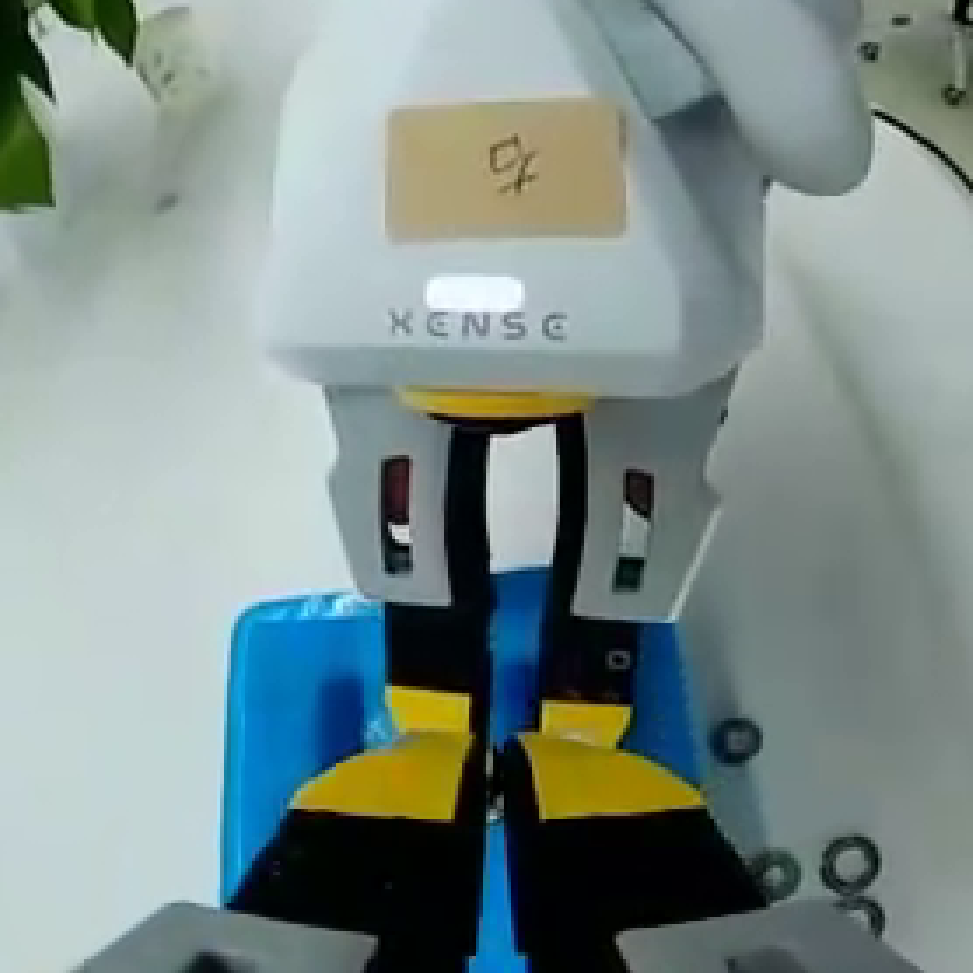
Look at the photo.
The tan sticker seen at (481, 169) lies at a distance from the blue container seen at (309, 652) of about 18 cm.
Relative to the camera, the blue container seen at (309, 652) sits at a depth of 21 cm.
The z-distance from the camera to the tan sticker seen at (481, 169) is 7 cm.
